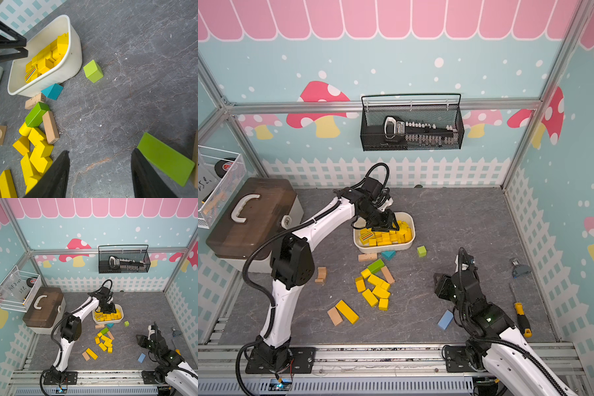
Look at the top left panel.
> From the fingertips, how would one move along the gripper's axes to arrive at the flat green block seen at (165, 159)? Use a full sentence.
My fingers reach the flat green block seen at (165, 159) once I move 3.2 inches to the right, 1.5 inches down and 1.1 inches forward.
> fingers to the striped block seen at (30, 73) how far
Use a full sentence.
From the end effector fingertips to the striped block seen at (30, 73) it is 14.5 inches.
